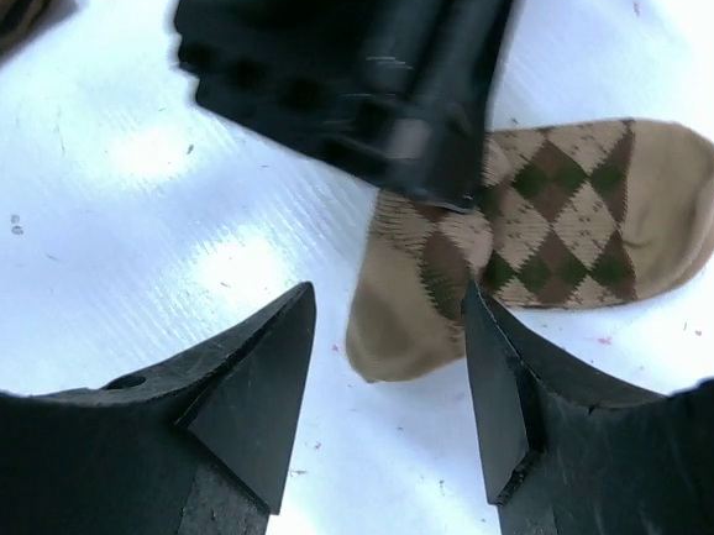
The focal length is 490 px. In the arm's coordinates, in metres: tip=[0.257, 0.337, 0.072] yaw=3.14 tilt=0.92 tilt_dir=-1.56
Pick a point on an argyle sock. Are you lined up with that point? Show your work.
Argyle sock: pixel (597, 215)
Going straight down, the gripper lands at: (392, 292)
Error right in the image ≈ 0.082 m
Error up in the image ≈ 0.030 m
Image right, in the arm's axes = (cos(yaw), sin(yaw)) = (cos(3.14), sin(3.14)) = (-1.000, 0.002)
Image up, in the arm's axes = (-sin(yaw), cos(yaw)) = (-0.002, -1.000)
Move = error right * image right + error up * image up = 0.082 * (-1.000, 0.002) + 0.030 * (-0.002, -1.000) = (-0.082, -0.030) m
Target = tip + move = (0.257, 0.337) + (-0.082, -0.030) = (0.175, 0.307) m
Distance to move = sqrt((-0.082)^2 + (-0.030)^2) = 0.087 m
Lined up (within 0.02 m)? 0.087 >= 0.02, so no
